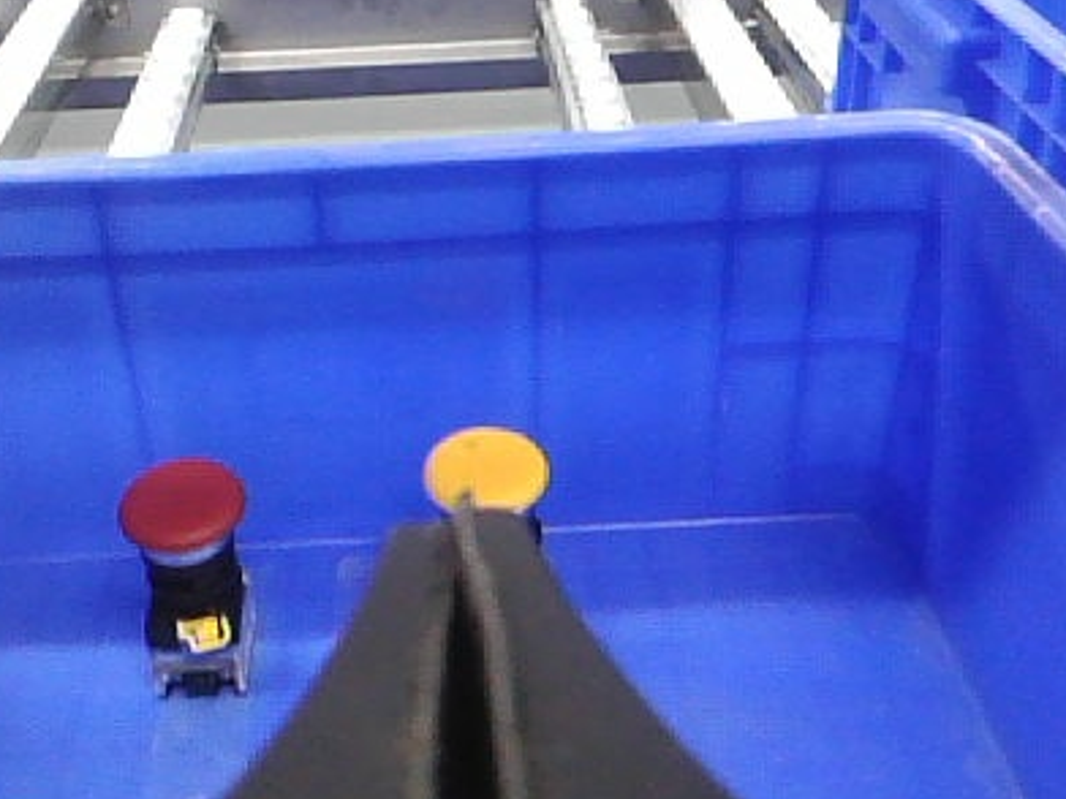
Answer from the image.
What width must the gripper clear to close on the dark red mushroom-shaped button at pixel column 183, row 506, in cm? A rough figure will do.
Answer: Around 4 centimeters across.
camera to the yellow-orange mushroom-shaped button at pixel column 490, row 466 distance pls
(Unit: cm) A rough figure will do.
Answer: 42 centimeters from the camera.
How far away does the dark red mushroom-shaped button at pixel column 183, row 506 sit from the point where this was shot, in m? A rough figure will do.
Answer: That's 0.41 meters.
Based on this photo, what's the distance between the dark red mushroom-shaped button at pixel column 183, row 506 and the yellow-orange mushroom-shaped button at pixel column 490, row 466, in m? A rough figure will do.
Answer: About 0.10 meters.
